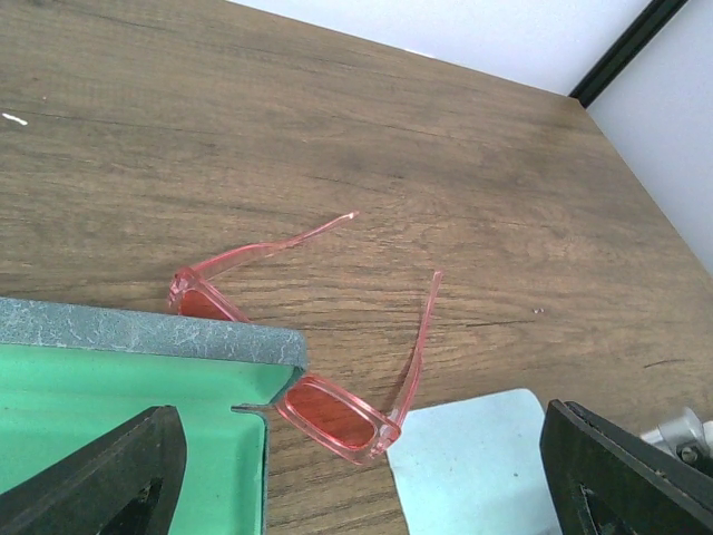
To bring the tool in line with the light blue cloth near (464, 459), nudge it right.
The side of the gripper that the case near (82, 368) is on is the left.
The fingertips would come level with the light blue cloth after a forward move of 12.6cm.
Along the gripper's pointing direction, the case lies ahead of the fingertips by 6.3cm.
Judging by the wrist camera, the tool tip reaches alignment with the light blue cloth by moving down.
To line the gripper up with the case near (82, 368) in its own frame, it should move 10.7cm to the left and 3.2cm down.
